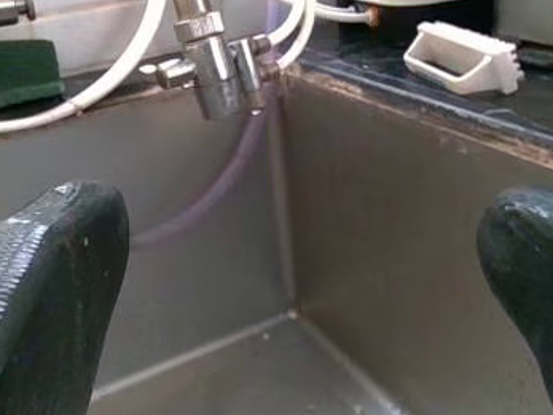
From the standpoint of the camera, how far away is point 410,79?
35.8cm

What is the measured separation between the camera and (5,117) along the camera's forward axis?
1.220 ft

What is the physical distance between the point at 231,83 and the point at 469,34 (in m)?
0.135

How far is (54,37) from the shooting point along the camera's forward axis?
42.4 centimetres

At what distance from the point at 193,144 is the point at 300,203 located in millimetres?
90

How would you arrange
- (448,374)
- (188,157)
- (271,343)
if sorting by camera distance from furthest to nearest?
1. (271,343)
2. (188,157)
3. (448,374)

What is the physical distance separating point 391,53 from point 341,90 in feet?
0.168

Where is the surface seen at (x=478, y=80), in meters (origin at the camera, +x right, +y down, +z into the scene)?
(0.102, -0.064, 0.319)

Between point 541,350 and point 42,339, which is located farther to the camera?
point 541,350

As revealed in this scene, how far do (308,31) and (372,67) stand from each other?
0.182 ft

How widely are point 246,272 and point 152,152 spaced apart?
5.06 inches

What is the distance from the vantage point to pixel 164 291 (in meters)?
0.471

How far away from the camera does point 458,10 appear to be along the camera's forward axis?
1.381 ft

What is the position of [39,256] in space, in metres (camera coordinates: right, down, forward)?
(-0.026, 0.005, 0.071)

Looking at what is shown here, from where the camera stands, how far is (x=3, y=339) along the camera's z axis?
0.203 ft

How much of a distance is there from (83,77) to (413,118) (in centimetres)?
23.2

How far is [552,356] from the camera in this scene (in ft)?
0.283

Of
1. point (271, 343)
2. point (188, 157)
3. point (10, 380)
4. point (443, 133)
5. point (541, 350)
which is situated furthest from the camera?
point (271, 343)

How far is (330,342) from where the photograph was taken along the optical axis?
0.494 m

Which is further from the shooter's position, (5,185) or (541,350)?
(5,185)

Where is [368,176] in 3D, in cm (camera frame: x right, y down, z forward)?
(5.5, -1.9, 38.1)

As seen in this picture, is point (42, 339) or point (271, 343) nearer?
point (42, 339)

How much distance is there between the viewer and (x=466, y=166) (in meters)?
0.307
